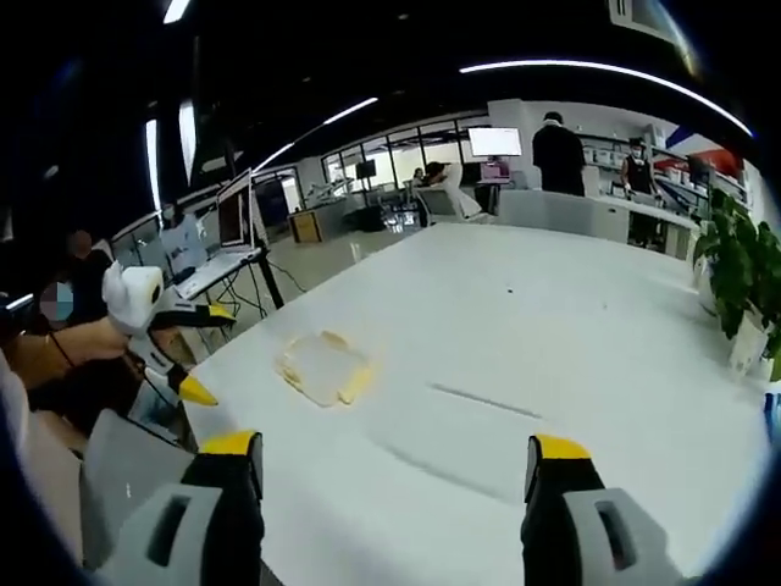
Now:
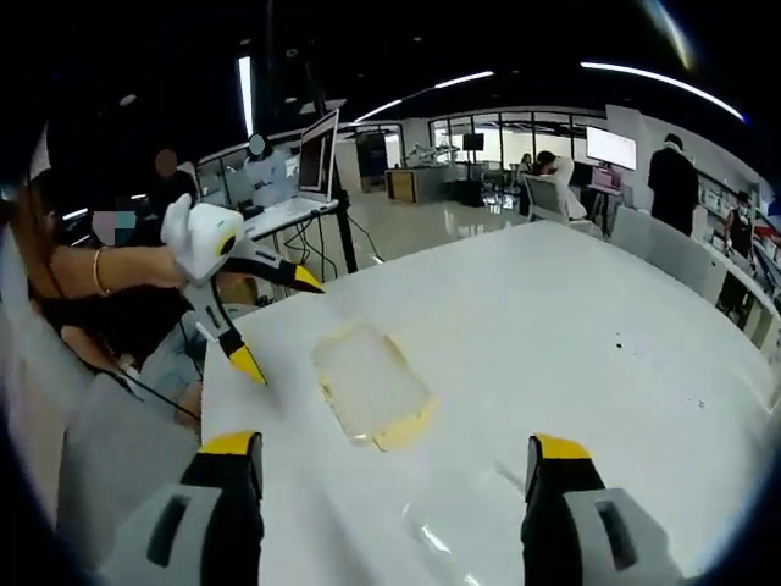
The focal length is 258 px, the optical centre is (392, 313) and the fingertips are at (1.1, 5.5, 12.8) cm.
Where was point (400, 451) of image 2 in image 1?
[360, 399]
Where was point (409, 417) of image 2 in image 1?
[359, 376]
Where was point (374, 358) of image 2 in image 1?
[322, 351]
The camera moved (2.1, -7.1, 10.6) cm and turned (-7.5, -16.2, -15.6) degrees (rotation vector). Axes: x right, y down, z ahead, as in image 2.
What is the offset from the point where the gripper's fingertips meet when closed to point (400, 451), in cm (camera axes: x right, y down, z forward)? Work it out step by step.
Same point in image 1: (360, 399)
Lens distortion: too large to triangulate
Estimated depth ≈ 23.1 cm
Right of the camera ≈ 0.9 cm
Down from the camera ≈ 13.8 cm
From the fingertips = (right, down, depth) - fingertips = (0.9, 13.8, 23.1) - (1.1, 5.5, 12.8) = (-0.2, 8.3, 10.3) cm
Is that point where the fingertips would close? no
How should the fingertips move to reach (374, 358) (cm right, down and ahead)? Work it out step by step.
Same point in image 1: (322, 351)
Lens distortion: small
Corrected for the turn = (322, 351) rotated by (7.5, 16.2, 15.6) degrees = (393, 307)
Parallax in y = 307 - 358 = -51 px
Pixels from centre = 307 - 313 = -6 px
Depth = (focal length * move down - pixels from centre * move ahead) / parallax = (258 * (-7.1) - (-6) * 10.6) / (-51) = (-1831.8 - (-63.6)) / (-51) = -1768.2 / (-51) = 34.7 cm
Right of the camera ≈ -2.5 cm
Down from the camera ≈ 6.2 cm
From the fingertips = (right, down, depth) - fingertips = (-2.5, 6.2, 34.7) - (1.1, 5.5, 12.8) = (-3.6, 0.7, 21.9) cm
Is that point where the fingertips would close? no
